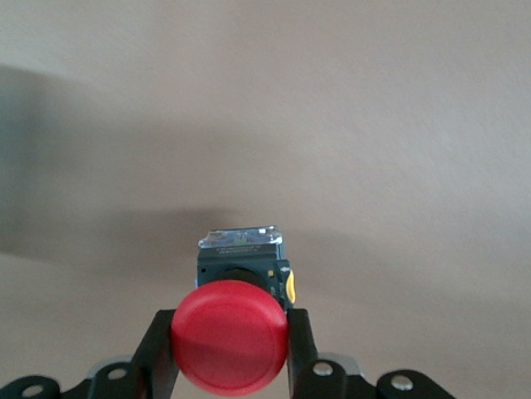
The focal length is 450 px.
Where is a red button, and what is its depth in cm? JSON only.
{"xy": [229, 328], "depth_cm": 13.7}
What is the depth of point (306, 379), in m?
0.11
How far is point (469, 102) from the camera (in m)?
0.26
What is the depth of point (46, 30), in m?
0.26
